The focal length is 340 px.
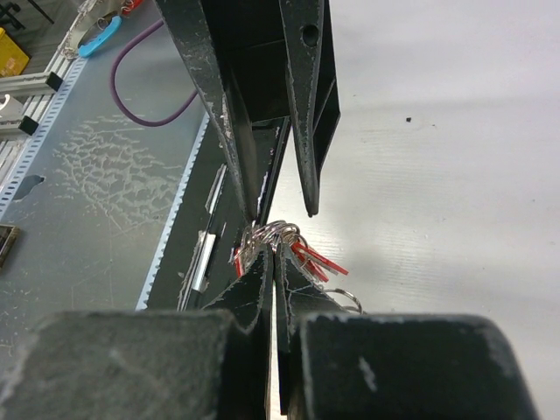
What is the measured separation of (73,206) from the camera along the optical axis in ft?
1.697

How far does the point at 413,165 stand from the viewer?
377 mm

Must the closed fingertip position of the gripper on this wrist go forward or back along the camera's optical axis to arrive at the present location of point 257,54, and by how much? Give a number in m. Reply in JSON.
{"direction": "forward", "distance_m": 0.029}

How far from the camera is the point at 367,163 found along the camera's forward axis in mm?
396

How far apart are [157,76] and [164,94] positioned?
0.167 ft

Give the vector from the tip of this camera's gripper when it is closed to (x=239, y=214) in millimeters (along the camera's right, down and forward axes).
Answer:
(-48, -12, 271)

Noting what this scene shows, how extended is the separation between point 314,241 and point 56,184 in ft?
1.462

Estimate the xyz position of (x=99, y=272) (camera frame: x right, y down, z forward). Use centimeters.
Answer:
(-24.0, 8.1, 45.0)

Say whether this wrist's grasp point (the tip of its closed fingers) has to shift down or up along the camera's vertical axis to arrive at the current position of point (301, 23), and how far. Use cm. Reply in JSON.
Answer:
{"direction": "up", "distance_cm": 9.8}

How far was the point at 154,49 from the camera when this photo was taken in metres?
0.626

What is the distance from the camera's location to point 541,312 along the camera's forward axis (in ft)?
0.940

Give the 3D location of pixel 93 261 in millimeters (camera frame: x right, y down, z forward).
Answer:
(-254, 68, 462)

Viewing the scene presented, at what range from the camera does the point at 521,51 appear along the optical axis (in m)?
0.392

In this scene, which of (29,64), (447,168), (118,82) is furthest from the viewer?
(29,64)

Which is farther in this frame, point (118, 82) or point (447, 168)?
point (118, 82)

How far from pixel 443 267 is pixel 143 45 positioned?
640mm

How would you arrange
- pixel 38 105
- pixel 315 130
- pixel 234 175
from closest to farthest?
pixel 234 175, pixel 315 130, pixel 38 105

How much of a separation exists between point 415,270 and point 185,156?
0.338 meters

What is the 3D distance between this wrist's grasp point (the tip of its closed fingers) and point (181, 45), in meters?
0.101

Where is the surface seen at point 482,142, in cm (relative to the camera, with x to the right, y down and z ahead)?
(21.7, -7.4, 36.3)

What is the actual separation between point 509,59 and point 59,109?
2.395ft

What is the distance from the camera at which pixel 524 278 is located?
0.300 m

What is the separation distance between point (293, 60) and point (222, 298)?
11.2 cm

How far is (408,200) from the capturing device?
36.3cm

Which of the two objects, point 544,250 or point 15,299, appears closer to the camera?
point 544,250

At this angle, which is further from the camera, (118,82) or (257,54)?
(118,82)

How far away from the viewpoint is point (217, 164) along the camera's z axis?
46.1cm
